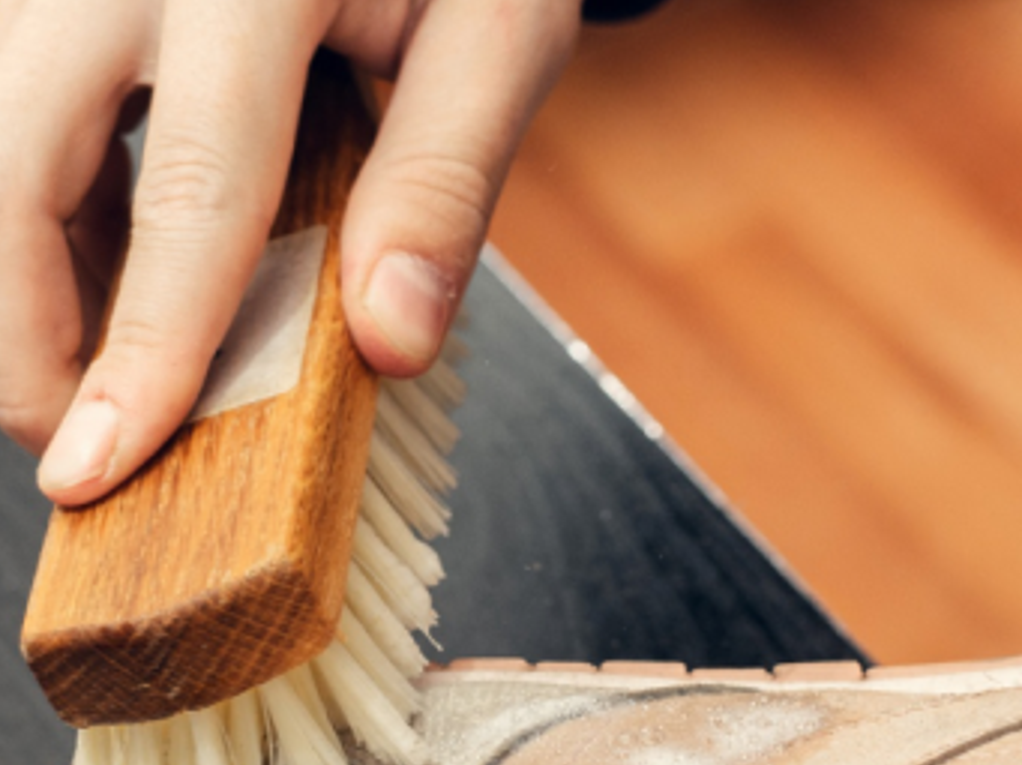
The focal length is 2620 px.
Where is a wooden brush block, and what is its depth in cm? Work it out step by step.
Pixel: (223, 505)
Endpoints: (121, 721), (367, 109)
Apparent size = √((367 − 121)² + (721 − 109)²) = 660 px
Physical size ≈ 9.3 cm
Depth = focal length × physical size ÷ apparent size = 2620 × 9.3 ÷ 660 = 36.9 cm
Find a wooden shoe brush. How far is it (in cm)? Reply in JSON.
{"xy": [253, 553], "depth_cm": 36.0}
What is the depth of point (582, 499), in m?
0.52
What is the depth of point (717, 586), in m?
0.50
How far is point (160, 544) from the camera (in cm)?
36.8
